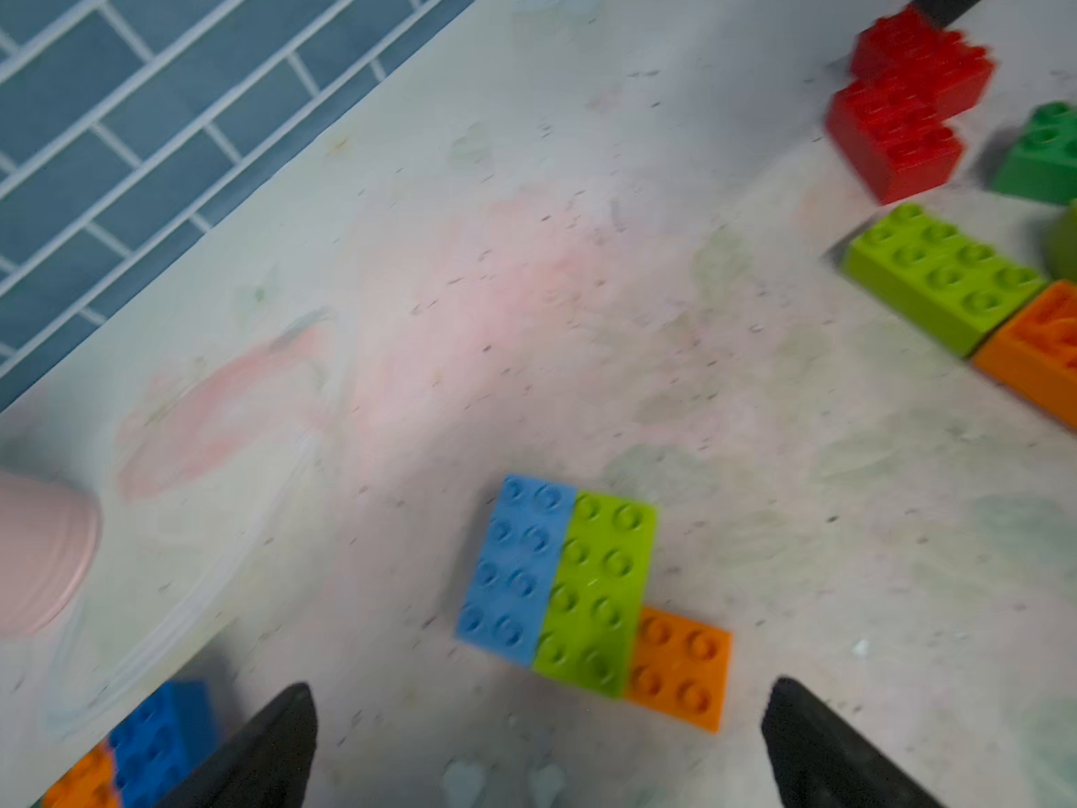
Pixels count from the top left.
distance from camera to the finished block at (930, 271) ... 7.6 inches
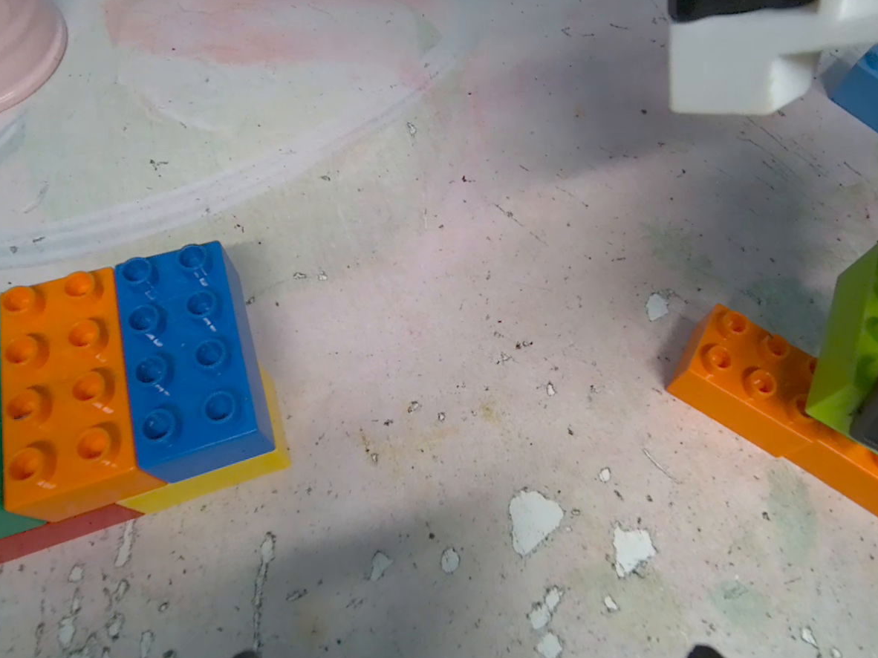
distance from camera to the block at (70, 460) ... 5.2 inches
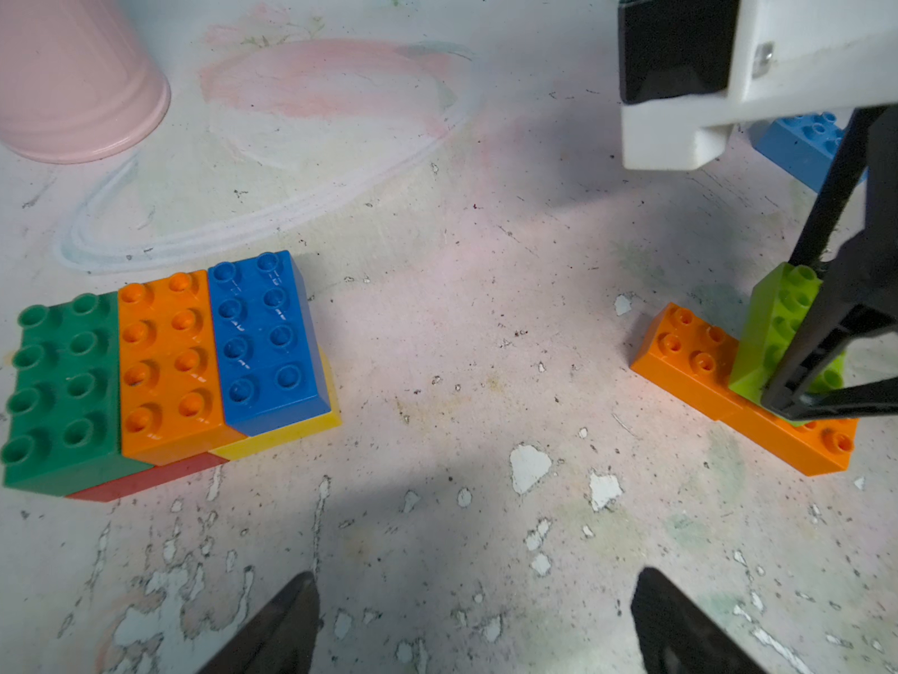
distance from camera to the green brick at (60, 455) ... 4.8 inches
